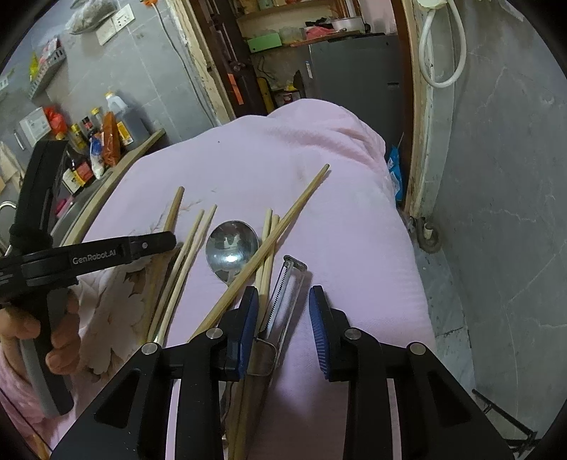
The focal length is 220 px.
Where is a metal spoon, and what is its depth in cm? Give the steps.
Pixel: (233, 243)
Edge pixels: (212, 269), (247, 224)
Apparent size = sqrt((247 - 212)**2 + (269 - 224)**2) = 57 px
Real size ~ 4.2 cm
Depth = focal length * real size / apparent size = 220 * 4.2 / 57 = 16.2 cm
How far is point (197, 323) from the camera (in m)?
0.138
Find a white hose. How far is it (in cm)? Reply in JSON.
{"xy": [438, 83], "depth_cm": 40.3}
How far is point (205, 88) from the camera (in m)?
0.561
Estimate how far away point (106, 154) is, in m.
0.545
